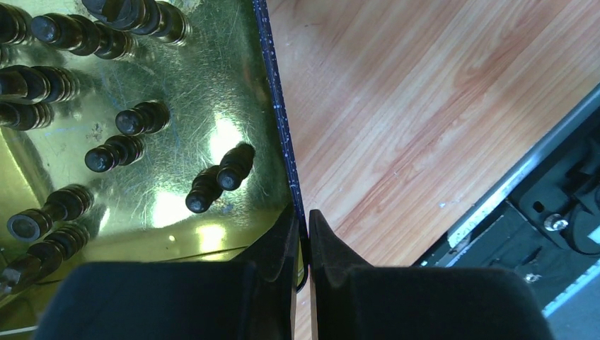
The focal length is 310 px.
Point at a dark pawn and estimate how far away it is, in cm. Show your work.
Pixel: (122, 150)
Opposite edges: (109, 137), (117, 165)
Span in pixels = sqrt((117 - 109)^2 + (165 - 137)^2) = 29 px
True span: about 1.5 cm
Distance = focal length * true span / span in pixels = 310 * 1.5 / 29 = 16.0 cm
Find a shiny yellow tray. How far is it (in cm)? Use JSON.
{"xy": [205, 76], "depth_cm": 14.9}
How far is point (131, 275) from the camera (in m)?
0.033
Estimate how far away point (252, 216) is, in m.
0.169
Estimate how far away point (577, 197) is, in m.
0.219
